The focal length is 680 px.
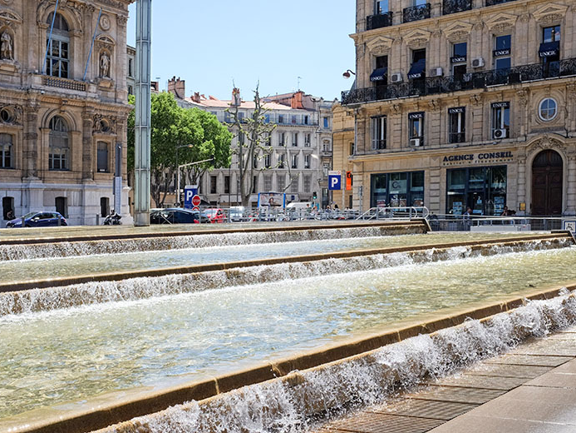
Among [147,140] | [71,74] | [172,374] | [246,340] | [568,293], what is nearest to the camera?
[172,374]

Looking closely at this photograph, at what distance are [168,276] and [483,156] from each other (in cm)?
3079

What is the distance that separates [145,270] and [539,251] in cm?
1139

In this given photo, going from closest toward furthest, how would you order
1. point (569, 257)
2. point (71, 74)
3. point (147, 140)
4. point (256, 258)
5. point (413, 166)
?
point (256, 258)
point (569, 257)
point (147, 140)
point (413, 166)
point (71, 74)

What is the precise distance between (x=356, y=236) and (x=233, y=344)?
1426 cm

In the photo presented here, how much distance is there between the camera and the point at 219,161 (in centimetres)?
7673

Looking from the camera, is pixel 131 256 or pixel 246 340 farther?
pixel 131 256

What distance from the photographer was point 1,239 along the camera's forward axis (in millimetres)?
13493

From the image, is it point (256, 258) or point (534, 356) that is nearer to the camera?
point (534, 356)

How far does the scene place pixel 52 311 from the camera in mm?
8196

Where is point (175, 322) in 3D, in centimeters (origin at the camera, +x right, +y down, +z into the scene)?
(-122, 115, 736)

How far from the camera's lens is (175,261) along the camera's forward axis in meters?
12.2

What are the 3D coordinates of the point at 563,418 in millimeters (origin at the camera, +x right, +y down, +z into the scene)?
(1799, 1318, 4408)

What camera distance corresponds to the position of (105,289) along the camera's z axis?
879 cm

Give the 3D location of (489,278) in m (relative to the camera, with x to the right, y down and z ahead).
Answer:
(3.23, 0.99, 10.82)

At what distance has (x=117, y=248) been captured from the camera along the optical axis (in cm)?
1432

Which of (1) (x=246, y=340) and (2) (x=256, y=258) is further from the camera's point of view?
(2) (x=256, y=258)

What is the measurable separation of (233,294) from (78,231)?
32.9ft

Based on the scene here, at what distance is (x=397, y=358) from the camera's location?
18.6 ft

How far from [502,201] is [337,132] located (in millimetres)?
22957

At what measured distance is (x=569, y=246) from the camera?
19284 mm

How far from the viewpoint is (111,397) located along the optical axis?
4.18m

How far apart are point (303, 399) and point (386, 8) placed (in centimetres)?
4038
